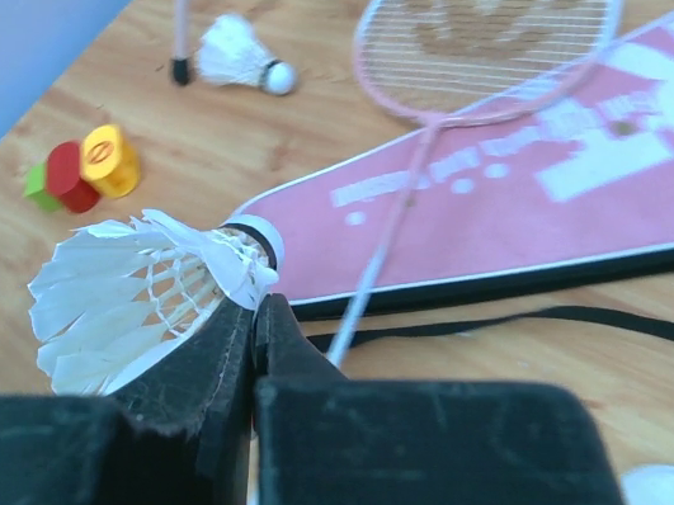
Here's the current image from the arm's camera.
[request] Pick the farther one: the spot at pixel (231, 354) or the shuttlecock at (128, 295). Answer in a sentence.
[reply] It would be the shuttlecock at (128, 295).
[request] How far does the spot at pixel (344, 117) lie from the point of view of this shot in meters? Tell me briefly.
[reply] Depth: 0.461 meters.
[request] Give me the range from the camera to the spot at pixel (607, 13). In meters, please. Answer in a sentence.
[reply] The depth is 0.418 meters.
[request] At what distance from the camera does the spot at pixel (227, 52) appear in meters? Answer in a sentence.
[reply] The depth is 0.467 meters.
[request] What's the camera-distance offset of the spot at pixel (448, 131) beyond the spot at pixel (528, 339) in meters? Tell me briefly.
[reply] 0.067 meters behind.
[request] What's the distance from my viewpoint to the spot at pixel (560, 147) in meters? Tell me briefly.
[reply] Approximately 0.379 meters.
